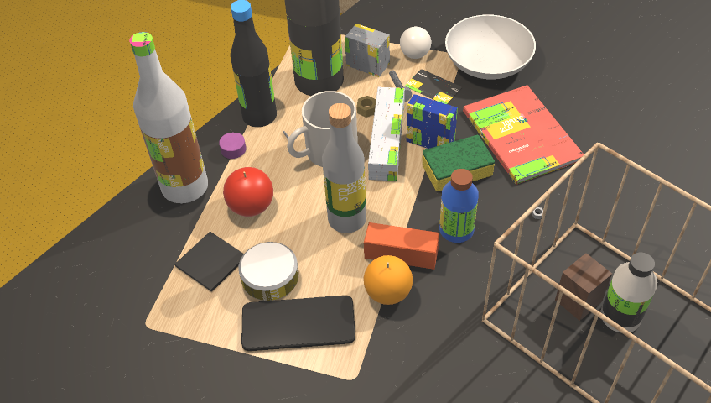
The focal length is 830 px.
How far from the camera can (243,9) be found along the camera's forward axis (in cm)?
125.5

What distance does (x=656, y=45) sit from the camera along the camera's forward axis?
151.7cm

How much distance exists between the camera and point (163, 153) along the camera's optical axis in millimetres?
1230

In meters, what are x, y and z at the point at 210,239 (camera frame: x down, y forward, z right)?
(0.058, 1.266, -0.220)

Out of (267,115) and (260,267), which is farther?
(267,115)

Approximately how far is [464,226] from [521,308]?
14.5 centimetres

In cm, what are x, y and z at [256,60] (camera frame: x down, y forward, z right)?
(-22.2, 131.2, -15.6)

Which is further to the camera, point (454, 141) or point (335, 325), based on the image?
point (454, 141)

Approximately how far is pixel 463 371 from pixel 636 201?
0.407 m

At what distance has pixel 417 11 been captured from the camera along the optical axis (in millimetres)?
1603

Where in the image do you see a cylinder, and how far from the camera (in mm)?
(232,145), 1368 mm

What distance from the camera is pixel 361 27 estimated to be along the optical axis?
4.829 feet

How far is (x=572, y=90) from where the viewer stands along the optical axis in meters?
1.452

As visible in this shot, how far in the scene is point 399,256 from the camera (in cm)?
121.7

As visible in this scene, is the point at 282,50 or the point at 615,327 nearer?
the point at 615,327

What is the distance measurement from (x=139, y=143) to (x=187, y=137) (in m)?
1.204

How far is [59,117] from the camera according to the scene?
96.54 inches

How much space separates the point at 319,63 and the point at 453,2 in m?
0.363
